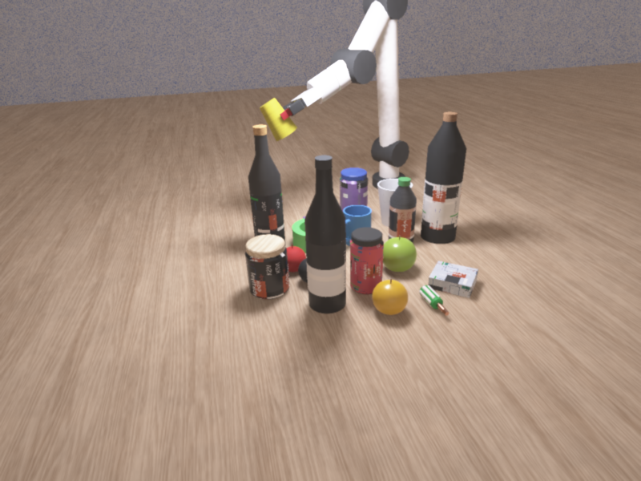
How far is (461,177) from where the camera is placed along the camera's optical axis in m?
1.03

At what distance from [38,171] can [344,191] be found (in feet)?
4.33

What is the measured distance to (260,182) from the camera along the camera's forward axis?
100.1 centimetres

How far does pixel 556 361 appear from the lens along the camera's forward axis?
2.377 ft

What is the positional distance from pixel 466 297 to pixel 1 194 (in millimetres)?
1551

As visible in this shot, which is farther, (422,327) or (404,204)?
(404,204)

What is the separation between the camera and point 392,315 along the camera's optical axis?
2.782ft

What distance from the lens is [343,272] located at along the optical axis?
0.83 m

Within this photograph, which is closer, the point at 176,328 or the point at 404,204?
the point at 176,328

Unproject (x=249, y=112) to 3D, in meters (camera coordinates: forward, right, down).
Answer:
(2.646, -0.426, -0.768)

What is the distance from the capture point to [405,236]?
3.563 ft

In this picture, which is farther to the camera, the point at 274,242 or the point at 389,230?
the point at 389,230

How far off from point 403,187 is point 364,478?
668mm

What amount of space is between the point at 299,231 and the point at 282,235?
4.4cm

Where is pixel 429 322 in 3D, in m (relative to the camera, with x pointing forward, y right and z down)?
(0.825, 0.204, 0.154)

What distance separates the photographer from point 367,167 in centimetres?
165.6

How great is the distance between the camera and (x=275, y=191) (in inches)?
40.23
